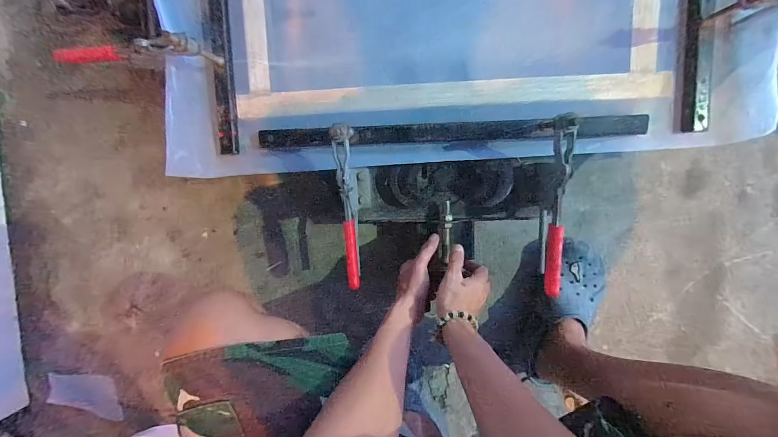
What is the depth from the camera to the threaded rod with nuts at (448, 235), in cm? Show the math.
Opposite edges: (449, 200), (445, 262)
Real size across the line of sight ≈ 10.1 cm
Apparent size = √((449 − 445)² + (262 − 200)²) = 62 px
Focal length ≈ 330 px
Depth = focal length × real size / apparent size = 330 × 10.1 / 62 = 53.8 cm
